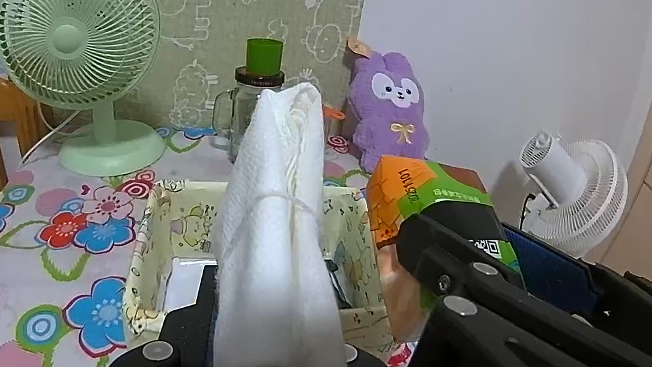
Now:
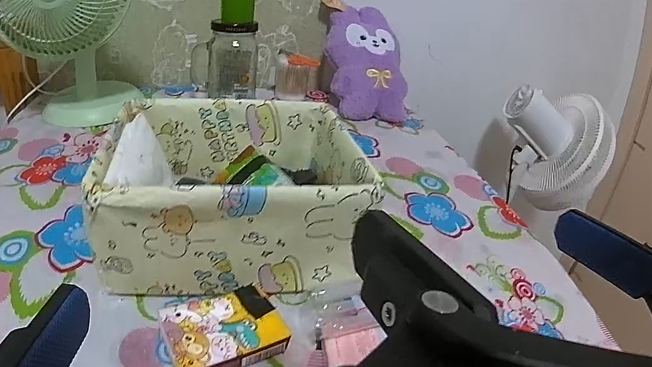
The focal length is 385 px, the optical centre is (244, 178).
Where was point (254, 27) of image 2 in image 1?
[280, 80]
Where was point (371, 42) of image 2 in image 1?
[396, 94]
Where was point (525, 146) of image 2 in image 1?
[538, 194]
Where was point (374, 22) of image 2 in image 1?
[399, 70]
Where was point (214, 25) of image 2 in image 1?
[238, 75]
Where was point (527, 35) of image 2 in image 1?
[547, 78]
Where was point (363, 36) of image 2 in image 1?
[388, 87]
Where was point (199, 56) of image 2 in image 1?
[222, 105]
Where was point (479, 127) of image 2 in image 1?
[496, 168]
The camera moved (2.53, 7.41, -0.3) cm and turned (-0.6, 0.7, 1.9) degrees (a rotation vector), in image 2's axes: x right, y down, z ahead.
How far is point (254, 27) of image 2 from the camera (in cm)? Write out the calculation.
In image 1: (280, 80)
Lens distortion: too large to triangulate
Depth by eye ≈ 52.9 cm
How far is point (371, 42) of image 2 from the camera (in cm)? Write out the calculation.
In image 1: (396, 94)
Lens distortion: too large to triangulate
Depth by eye ≈ 58.7 cm
